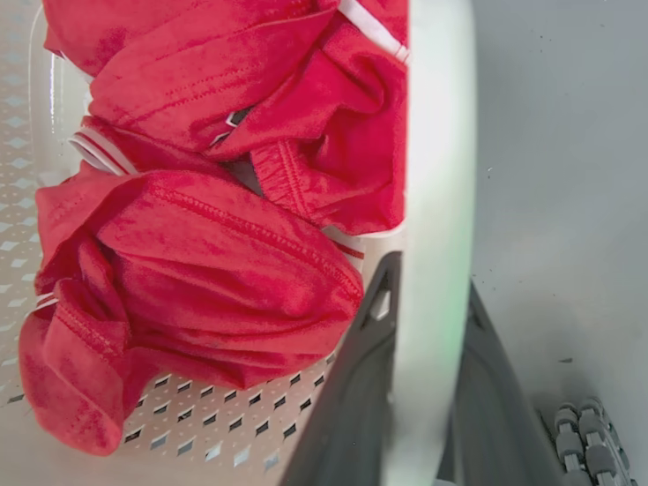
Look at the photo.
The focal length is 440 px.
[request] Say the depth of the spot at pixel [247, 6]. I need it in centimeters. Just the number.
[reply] 18.1
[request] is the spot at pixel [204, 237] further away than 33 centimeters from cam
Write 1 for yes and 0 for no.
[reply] 0
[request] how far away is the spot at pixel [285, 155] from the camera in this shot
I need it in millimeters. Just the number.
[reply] 193
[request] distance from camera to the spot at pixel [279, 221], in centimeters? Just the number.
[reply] 19.5
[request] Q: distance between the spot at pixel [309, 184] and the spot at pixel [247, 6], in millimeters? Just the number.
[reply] 74
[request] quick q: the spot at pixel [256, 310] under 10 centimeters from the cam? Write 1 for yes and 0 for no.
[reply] 0
